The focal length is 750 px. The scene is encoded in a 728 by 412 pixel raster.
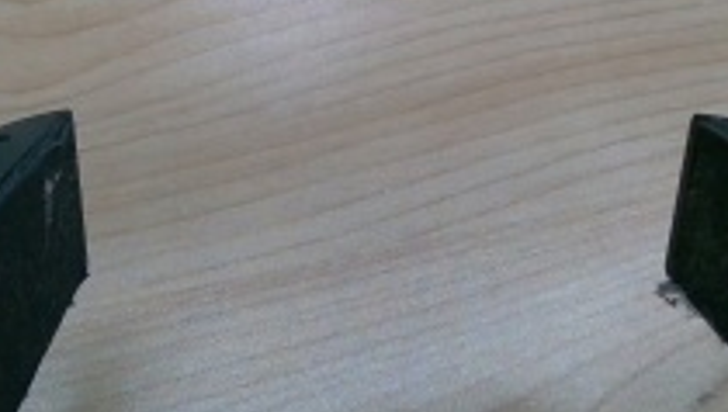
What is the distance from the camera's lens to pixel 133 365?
0.110m

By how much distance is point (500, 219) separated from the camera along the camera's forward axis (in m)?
0.134

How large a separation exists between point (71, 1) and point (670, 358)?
129 millimetres

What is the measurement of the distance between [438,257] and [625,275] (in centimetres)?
3.2

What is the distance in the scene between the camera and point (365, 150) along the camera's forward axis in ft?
0.455

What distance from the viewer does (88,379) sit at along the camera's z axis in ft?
0.353

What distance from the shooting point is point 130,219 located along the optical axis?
4.84 inches

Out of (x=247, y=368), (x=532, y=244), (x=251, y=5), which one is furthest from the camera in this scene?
(x=251, y=5)

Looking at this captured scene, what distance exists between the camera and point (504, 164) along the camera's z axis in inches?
5.57

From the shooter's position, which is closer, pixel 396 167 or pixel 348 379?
pixel 348 379

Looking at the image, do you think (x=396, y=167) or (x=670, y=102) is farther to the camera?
(x=670, y=102)

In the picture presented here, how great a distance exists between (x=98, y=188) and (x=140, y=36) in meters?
0.037

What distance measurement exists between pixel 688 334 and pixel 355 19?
86 mm

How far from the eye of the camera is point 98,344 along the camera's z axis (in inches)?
4.36

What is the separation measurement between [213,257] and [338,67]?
4.9 cm

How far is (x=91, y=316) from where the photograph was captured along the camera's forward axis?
113 millimetres

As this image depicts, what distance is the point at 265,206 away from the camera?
5.06 inches

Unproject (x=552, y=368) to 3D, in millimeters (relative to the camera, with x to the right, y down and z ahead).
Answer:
(29, 25, 121)

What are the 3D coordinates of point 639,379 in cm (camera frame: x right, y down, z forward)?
(4.2, 2.6, 12.2)

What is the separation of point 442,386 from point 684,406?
0.122ft

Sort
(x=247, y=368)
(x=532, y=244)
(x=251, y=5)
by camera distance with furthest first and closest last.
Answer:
(x=251, y=5) → (x=532, y=244) → (x=247, y=368)

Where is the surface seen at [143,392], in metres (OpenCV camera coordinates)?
(-0.032, 0.027, 0.108)

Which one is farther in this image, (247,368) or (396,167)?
(396,167)
